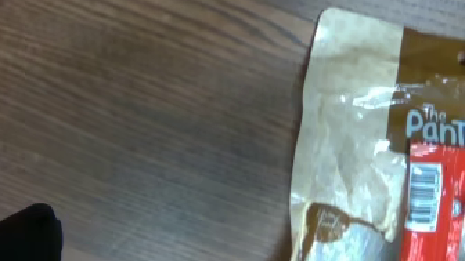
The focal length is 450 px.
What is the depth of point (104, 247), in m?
0.25
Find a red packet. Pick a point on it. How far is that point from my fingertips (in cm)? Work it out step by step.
Where the fingertips would meet: at (287, 230), depth ~ 9.5 cm
Red packet: at (443, 165), depth ~ 21.3 cm
Forward = object depth - fingertip depth = 21.3 - 9.5 = 11.8 cm
Right of the fingertips ~ 7.3 cm
Down from the fingertips ~ 1.1 cm
Total distance = sqrt(forward**2 + right**2 + down**2) = sqrt(11.8**2 + 7.3**2 + 1.1**2) = 13.9 cm
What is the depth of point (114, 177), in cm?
24.1
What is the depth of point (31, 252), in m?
0.09
